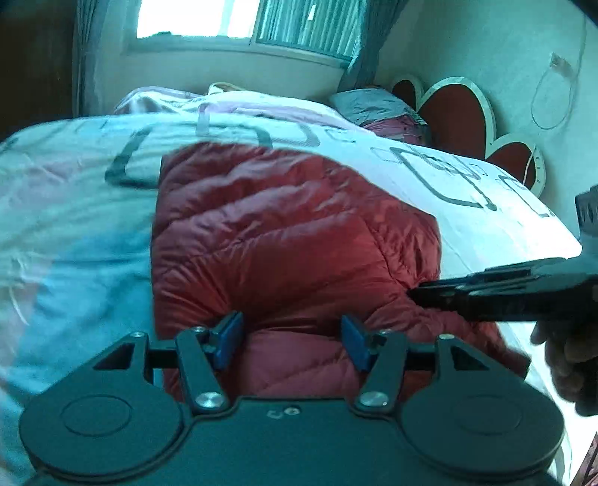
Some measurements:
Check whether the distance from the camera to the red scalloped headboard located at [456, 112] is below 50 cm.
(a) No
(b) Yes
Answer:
a
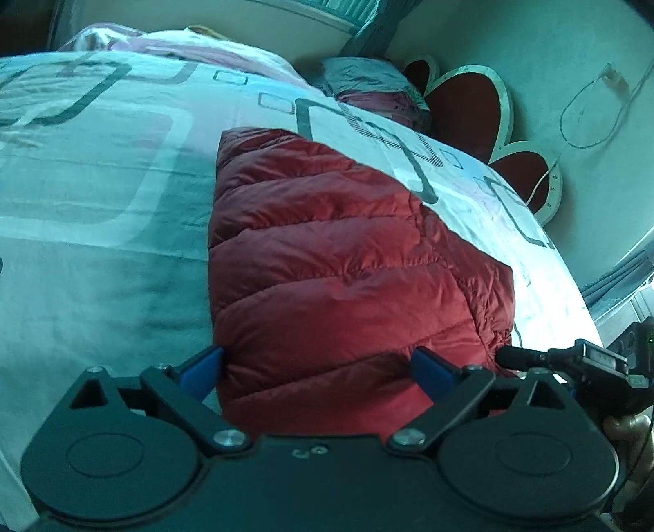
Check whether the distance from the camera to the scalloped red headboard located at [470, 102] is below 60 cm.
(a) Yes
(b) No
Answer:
b
